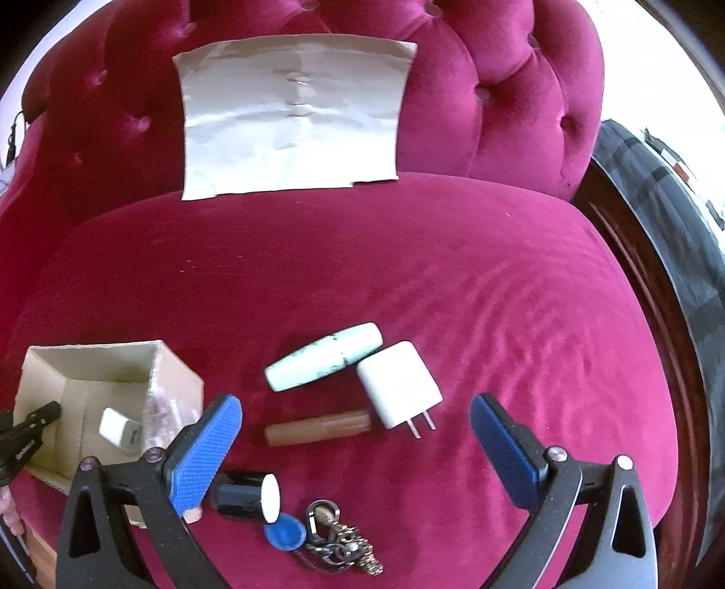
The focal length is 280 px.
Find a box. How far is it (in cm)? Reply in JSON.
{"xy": [132, 377], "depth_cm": 17.4}
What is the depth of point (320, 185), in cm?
33.1
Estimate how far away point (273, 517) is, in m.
0.139
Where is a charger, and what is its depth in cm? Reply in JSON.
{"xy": [396, 379], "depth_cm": 18.5}
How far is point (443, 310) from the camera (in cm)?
24.0
